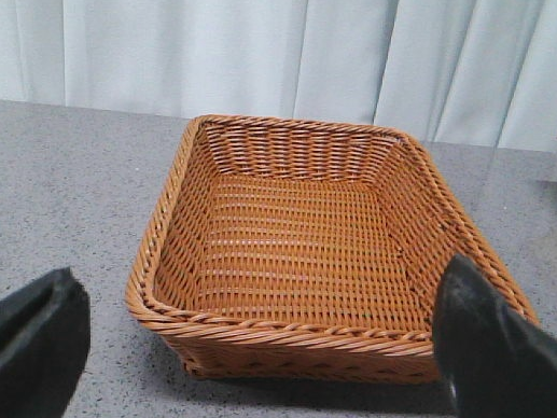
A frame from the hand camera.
Q: Would you say the spot at 211,36 lies more than 100 cm from where the camera is?
A: No
Q: So which is further, the spot at 158,52 or the spot at 318,304?
A: The spot at 158,52
Q: Find the distance between the spot at 120,328 and the camera. Report lengths in cm. Round it.
A: Around 37 cm
Q: Roughly how far is the spot at 211,36 from the spot at 158,52 in the actual scene? Report lengths in cm. Round it.
A: Around 7 cm
Q: Distance of the spot at 476,43 from the lens? Report lengths in cm. Round it.
A: Around 71 cm
